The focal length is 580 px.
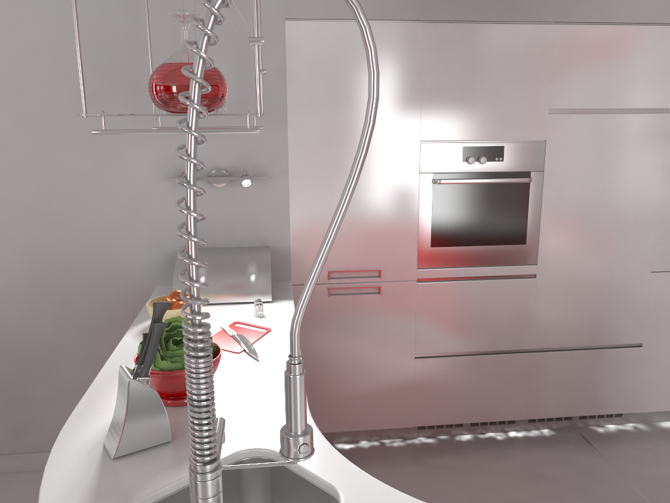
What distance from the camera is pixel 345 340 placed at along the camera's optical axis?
280 centimetres

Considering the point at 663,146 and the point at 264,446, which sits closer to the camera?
the point at 264,446

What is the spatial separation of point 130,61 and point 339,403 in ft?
6.00

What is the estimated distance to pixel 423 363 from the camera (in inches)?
113

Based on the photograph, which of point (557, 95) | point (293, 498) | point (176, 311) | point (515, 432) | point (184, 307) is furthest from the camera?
point (515, 432)

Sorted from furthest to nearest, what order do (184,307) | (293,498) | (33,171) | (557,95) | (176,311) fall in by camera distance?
(557,95), (33,171), (176,311), (293,498), (184,307)

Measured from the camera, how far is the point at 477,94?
8.59ft

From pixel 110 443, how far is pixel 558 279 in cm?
225

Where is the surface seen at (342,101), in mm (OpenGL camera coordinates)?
(33, 662, -2559)

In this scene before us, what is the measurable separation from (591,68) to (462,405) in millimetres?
1726

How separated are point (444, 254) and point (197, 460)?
7.14 ft

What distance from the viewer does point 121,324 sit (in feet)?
8.74

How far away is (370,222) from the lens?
269 centimetres

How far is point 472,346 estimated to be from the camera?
2885 mm

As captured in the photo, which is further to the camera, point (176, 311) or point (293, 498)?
point (176, 311)

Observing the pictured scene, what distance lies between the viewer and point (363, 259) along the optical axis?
2.73 meters

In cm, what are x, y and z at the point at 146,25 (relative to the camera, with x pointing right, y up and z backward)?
(-78, 94, -240)

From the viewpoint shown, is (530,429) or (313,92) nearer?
(313,92)

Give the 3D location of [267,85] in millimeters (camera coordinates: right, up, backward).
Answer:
(-290, 718, -2510)

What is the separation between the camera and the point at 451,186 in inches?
106

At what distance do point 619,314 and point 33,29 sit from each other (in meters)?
2.99

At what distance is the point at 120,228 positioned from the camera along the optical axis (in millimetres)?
2571

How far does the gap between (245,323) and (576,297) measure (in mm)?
1704
